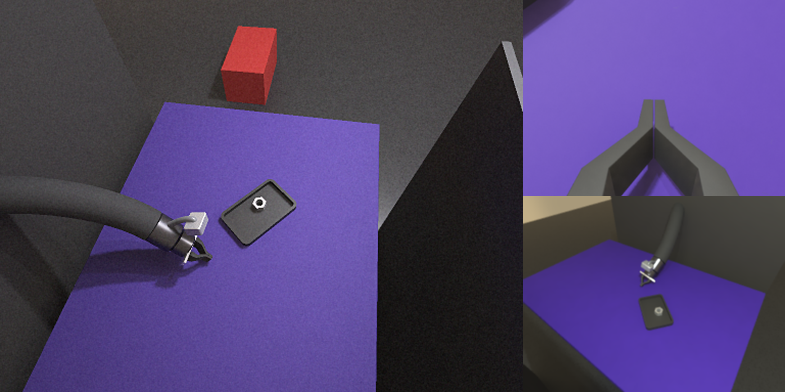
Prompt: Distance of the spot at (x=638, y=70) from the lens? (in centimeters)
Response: 13.1

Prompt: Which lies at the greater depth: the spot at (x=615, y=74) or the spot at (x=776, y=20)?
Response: spot at (x=776, y=20)

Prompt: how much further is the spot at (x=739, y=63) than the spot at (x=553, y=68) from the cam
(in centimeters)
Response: 3.5

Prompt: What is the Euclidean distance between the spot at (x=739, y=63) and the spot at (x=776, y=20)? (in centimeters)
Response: 5.3

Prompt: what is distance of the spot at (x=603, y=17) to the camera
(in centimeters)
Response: 13.0

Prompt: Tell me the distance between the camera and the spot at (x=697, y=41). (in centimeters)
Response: 14.6

